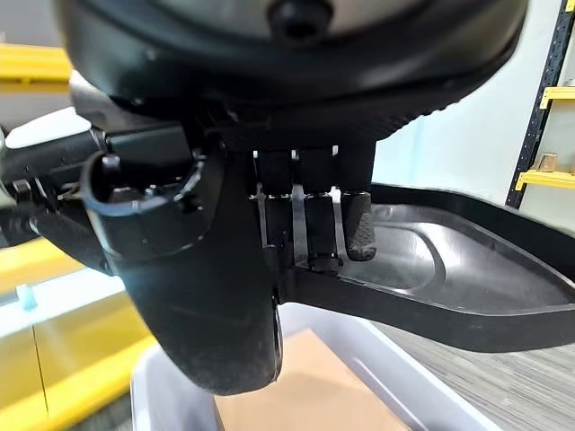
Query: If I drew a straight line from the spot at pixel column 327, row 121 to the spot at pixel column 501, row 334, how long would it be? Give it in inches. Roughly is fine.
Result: 5 inches
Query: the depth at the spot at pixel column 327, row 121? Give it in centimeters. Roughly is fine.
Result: 6 centimeters
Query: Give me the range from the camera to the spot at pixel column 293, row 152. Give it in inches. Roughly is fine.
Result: 5 inches
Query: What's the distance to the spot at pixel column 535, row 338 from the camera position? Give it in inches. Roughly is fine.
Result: 5 inches
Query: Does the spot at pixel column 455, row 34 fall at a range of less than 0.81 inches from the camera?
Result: no
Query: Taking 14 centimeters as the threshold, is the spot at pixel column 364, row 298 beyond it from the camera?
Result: no
